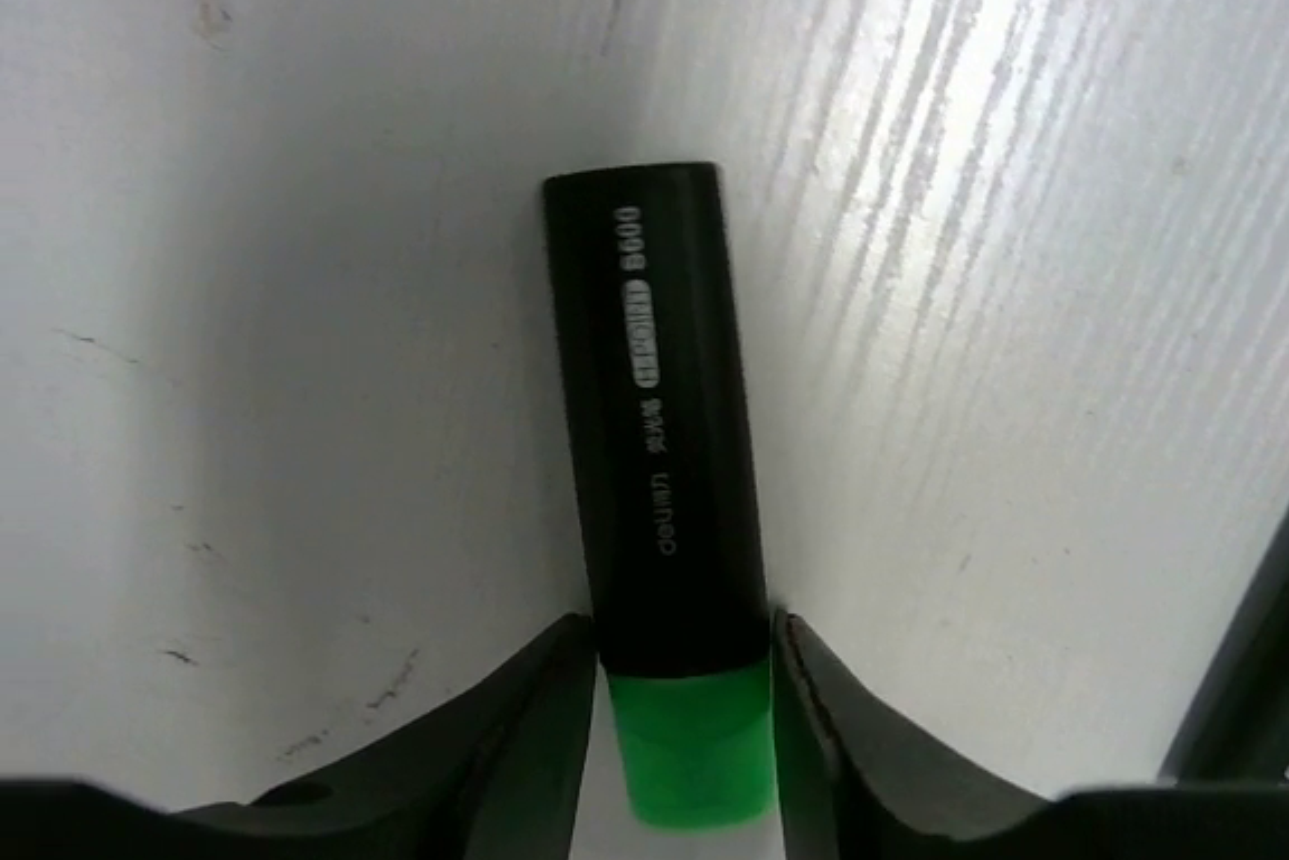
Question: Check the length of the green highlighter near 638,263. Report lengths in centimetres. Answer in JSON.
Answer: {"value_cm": 10.1}

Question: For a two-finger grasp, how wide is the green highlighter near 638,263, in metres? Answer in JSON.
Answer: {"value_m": 0.026}

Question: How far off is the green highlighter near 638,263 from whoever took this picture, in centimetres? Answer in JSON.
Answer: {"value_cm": 11.5}

